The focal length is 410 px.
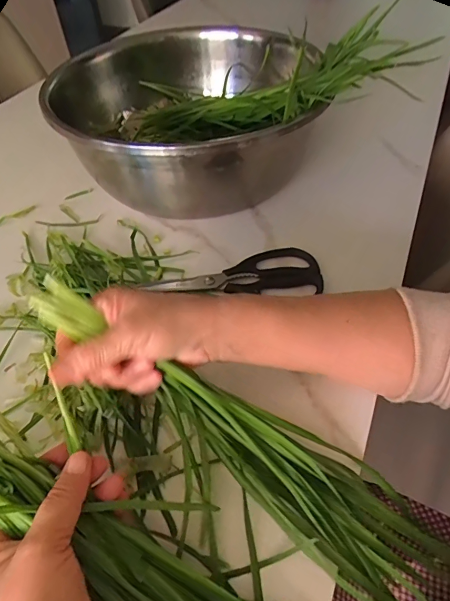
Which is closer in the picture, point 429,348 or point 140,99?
point 429,348

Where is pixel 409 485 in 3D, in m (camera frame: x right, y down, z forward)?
(0.462, 0.464, 1.018)

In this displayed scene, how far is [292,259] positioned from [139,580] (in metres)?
0.339

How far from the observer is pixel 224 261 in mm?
476

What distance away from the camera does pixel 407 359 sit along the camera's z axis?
1.070 ft

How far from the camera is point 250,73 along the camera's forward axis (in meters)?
0.645

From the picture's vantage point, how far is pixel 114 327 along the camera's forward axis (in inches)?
11.07

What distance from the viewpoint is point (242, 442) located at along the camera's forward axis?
304 millimetres

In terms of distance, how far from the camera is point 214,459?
0.313 meters

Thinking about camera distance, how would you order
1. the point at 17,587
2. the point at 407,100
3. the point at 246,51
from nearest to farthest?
1. the point at 17,587
2. the point at 407,100
3. the point at 246,51

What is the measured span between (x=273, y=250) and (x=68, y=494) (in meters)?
0.319

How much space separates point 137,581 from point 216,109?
0.520 meters

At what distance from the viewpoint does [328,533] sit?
0.934 feet

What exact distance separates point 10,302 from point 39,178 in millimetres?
248

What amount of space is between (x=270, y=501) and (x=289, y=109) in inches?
14.36

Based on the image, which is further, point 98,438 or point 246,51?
point 246,51

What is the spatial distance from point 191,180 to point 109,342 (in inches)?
10.40

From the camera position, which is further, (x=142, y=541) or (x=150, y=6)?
(x=150, y=6)

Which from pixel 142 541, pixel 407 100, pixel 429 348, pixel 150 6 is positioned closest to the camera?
pixel 142 541

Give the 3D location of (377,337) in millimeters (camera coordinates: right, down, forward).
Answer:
(122, 29, 324)

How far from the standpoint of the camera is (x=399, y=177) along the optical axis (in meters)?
0.661

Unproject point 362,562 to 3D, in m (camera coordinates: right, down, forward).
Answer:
(0.095, 0.180, 0.278)

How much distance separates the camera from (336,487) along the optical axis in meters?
0.304
